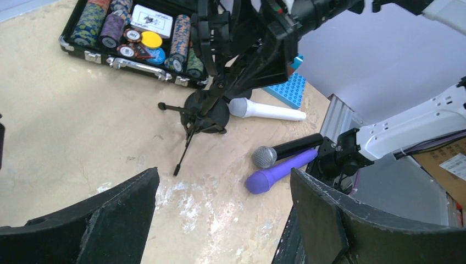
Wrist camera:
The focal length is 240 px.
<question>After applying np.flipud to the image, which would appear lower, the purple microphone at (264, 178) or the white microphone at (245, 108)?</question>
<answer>the white microphone</answer>
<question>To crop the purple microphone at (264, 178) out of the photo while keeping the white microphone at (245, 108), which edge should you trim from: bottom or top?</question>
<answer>bottom</answer>
